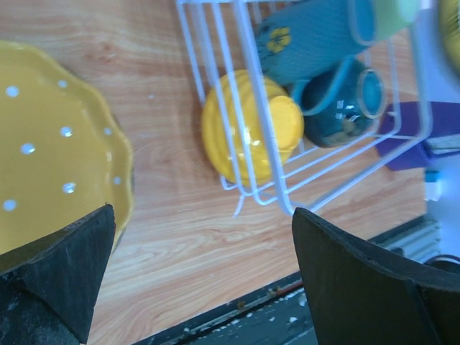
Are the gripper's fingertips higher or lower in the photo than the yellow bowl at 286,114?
Lower

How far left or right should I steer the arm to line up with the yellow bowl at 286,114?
Right: 8.0 cm

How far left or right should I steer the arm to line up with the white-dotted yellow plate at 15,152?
Left: 13.6 cm

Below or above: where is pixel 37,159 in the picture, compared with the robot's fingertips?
Above

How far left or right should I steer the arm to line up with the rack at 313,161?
Right: 15.8 cm

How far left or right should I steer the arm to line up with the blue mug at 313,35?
Right: 10.4 cm

